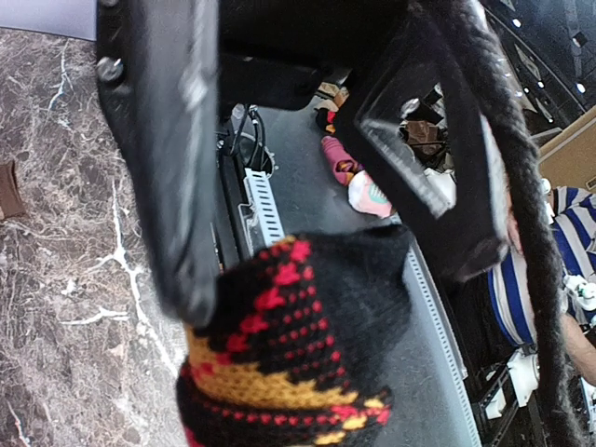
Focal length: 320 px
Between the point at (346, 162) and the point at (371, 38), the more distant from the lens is the point at (346, 162).
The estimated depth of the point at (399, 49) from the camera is 3.2 inches.
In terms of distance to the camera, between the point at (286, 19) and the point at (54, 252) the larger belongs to the point at (54, 252).
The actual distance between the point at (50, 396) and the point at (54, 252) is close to 5.7 inches.
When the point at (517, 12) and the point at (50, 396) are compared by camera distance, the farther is the point at (517, 12).
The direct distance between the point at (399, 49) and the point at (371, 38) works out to 0.6 inches.
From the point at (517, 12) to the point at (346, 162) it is 192.5 inches.
